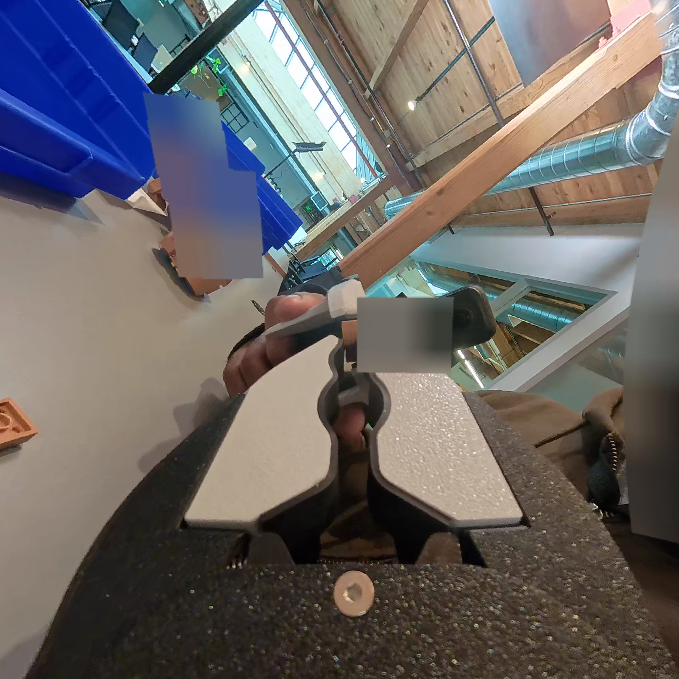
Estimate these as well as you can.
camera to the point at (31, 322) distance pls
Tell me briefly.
The depth is 172 mm.
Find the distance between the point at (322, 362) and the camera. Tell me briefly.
108 mm, roughly.
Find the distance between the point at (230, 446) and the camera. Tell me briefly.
About 78 mm.
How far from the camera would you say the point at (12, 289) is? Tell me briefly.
177 mm, roughly.
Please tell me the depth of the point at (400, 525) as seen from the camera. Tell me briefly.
I'd say 68 mm.
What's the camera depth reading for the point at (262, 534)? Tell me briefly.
Roughly 59 mm.
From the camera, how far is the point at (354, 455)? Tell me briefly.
Its depth is about 255 mm.
